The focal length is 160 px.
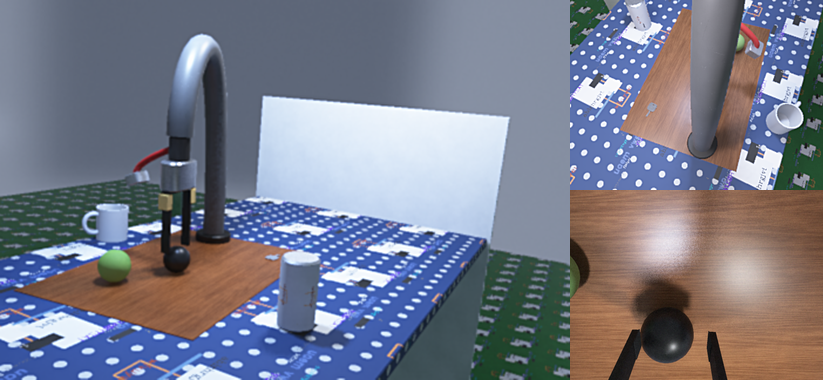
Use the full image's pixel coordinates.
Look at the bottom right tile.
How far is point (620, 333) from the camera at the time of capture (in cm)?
20.1

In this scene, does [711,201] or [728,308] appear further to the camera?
[728,308]

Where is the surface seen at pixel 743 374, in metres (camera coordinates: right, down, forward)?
(0.067, 0.130, 0.243)

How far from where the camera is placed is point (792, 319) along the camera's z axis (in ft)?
0.69

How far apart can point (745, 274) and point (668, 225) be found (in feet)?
0.32

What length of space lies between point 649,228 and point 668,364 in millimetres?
184

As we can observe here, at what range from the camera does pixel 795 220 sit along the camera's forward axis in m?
0.16

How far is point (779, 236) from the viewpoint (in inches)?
6.63

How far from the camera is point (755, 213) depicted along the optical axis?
0.16 meters

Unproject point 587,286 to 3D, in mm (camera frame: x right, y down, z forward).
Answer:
(-125, 2, 173)

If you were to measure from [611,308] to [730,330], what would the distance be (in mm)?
150

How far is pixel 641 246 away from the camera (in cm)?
16.1

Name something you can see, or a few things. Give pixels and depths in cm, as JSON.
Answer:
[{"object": "ball", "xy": [667, 334], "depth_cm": 14.4}]

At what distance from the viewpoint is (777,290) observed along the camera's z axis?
192 millimetres

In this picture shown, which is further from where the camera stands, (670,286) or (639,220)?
(670,286)

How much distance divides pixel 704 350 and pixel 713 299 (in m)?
0.08

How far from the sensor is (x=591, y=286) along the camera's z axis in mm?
174

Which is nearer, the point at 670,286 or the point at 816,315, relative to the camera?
the point at 670,286
